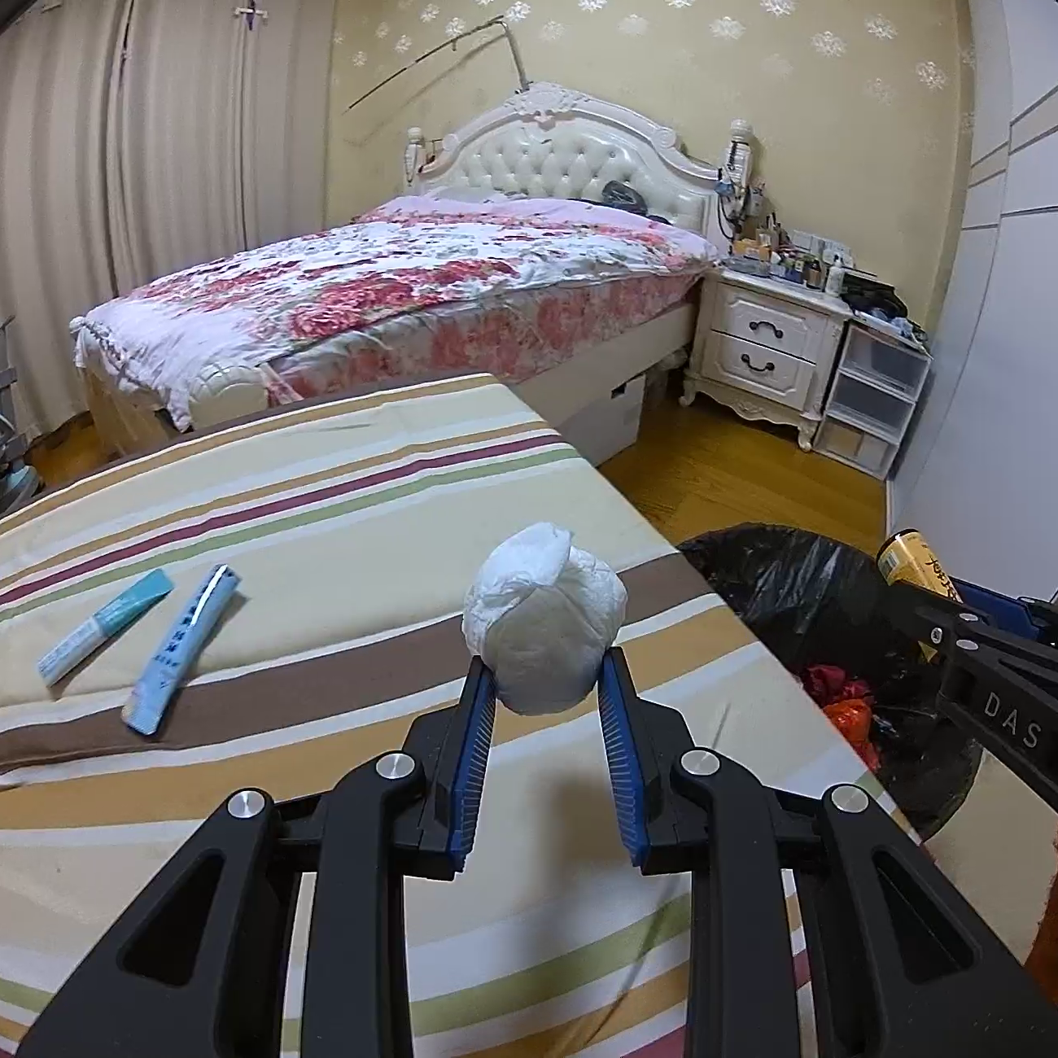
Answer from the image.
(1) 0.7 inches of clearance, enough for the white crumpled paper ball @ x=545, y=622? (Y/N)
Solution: N
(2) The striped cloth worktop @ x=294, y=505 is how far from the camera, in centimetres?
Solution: 26.1 centimetres
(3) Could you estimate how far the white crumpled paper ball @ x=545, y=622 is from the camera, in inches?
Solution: 4.3 inches
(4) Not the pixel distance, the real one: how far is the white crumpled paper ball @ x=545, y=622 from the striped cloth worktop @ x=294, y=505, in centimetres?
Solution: 21.2 centimetres
